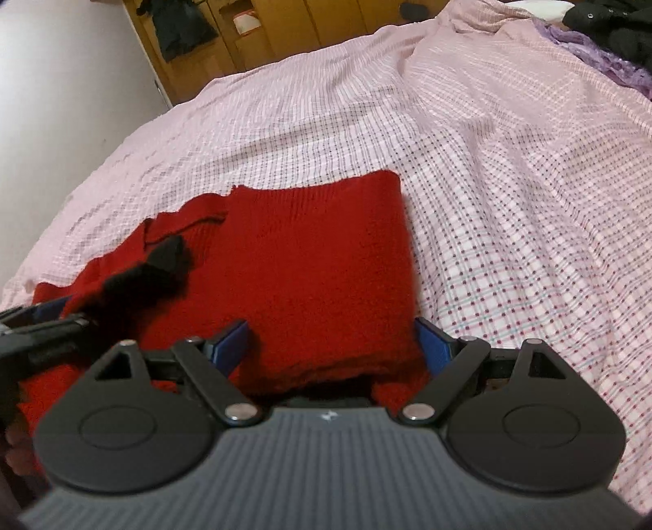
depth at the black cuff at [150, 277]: 193 millimeters
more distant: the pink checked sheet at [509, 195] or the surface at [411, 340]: the pink checked sheet at [509, 195]
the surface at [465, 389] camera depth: 66 millimeters
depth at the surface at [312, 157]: 313 millimeters
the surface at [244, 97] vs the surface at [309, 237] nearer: the surface at [309, 237]
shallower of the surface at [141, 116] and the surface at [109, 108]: the surface at [109, 108]
